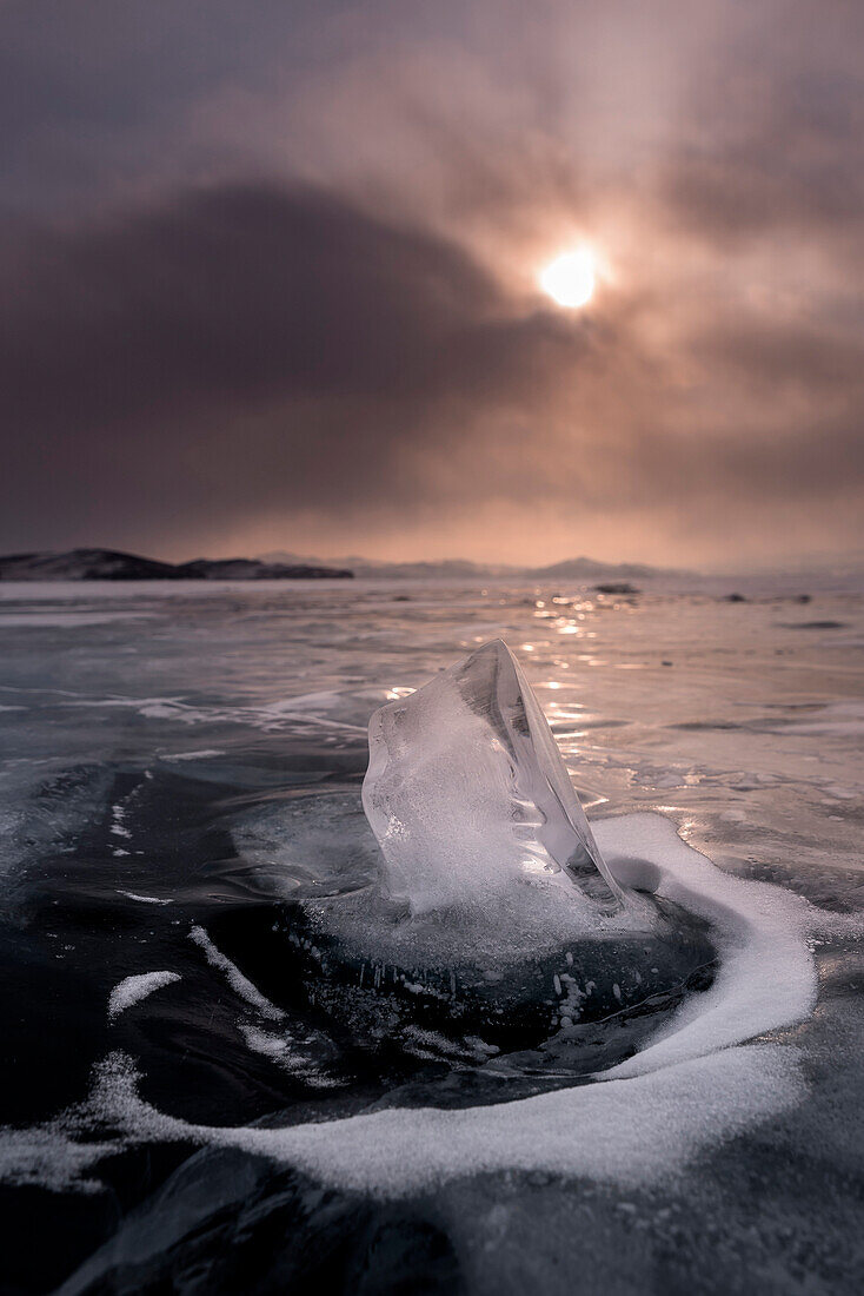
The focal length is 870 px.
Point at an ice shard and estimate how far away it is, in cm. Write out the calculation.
Position in the image: (477, 794)
Edge pixels: (420, 688), (585, 914)
Size in the image = √((585 − 420)² + (914 − 688)²) = 280 px
Actual size ≈ 35.0 cm
Distance = focal length × actual size ÷ size in the image = 870 × 35.0 ÷ 280 = 108.8 cm
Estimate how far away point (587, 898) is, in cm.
103.0
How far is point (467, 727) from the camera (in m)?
1.12
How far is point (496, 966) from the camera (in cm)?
94.4
